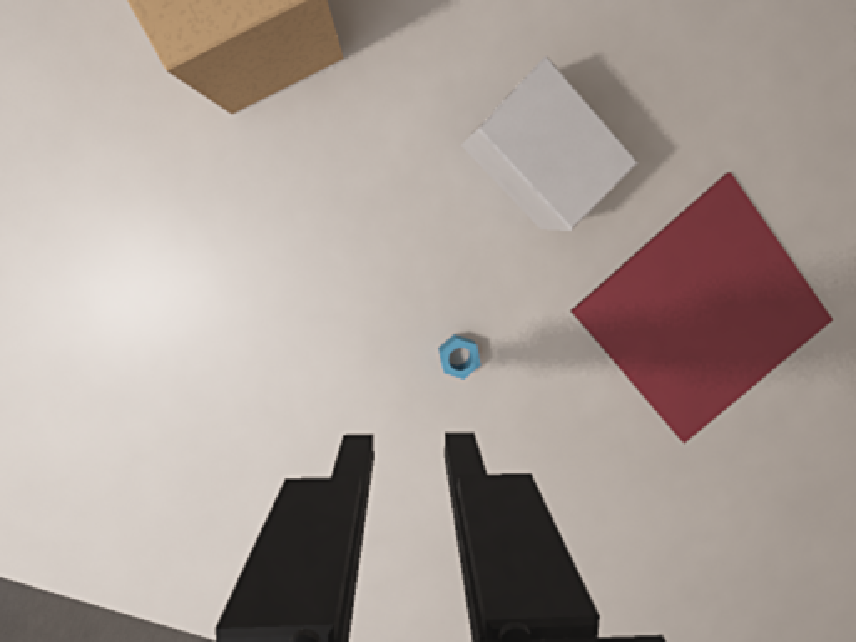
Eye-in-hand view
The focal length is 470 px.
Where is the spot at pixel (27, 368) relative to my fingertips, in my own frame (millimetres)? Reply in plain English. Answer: It's 189 millimetres to the left, 5 millimetres up and 77 millimetres forward.
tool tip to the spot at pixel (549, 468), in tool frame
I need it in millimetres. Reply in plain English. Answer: It's 79 millimetres to the right, 62 millimetres down and 87 millimetres forward.
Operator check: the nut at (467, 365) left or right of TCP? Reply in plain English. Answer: Confirmed: right.
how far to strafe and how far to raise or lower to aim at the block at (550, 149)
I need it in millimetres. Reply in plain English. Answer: Translate 58 millimetres to the right and 105 millimetres up.
